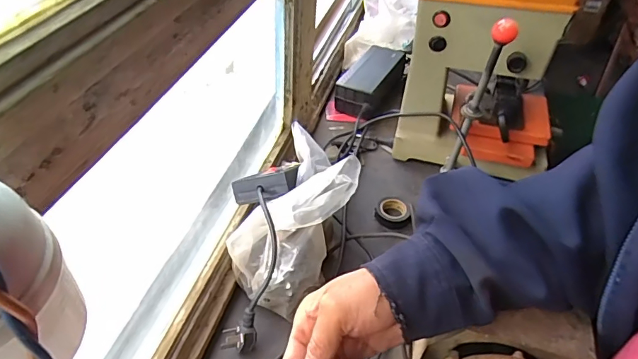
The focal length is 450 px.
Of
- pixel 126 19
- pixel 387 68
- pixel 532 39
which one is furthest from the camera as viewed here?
pixel 387 68

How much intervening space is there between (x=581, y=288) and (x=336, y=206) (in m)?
0.218

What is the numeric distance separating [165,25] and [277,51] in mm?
291

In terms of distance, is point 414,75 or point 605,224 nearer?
point 605,224

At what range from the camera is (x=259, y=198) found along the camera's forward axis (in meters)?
0.477

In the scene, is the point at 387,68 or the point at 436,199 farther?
the point at 387,68

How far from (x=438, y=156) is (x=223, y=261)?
0.349 metres

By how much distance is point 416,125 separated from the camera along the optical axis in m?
0.640

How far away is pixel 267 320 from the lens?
1.632 ft

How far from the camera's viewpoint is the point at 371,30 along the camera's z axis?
78.4cm

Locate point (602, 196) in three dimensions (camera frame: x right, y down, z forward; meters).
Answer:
(0.196, 0.012, 0.309)

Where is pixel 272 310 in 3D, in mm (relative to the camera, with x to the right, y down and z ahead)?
(-52, 148, 502)

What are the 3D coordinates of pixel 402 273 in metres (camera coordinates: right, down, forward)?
(0.058, 0.065, 0.309)

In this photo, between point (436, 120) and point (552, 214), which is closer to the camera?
point (552, 214)

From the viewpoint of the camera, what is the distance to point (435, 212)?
322mm

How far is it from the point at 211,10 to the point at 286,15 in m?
0.206

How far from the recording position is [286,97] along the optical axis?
60.6 cm

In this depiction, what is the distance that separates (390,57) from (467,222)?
1.602ft

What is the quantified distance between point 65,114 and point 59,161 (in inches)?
0.90

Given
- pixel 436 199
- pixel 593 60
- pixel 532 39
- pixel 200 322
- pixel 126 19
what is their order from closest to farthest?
pixel 126 19 → pixel 436 199 → pixel 200 322 → pixel 532 39 → pixel 593 60

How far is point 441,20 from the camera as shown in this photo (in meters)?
0.522

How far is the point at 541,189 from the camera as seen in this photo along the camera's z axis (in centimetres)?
32.6

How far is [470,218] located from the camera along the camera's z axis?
0.325 m
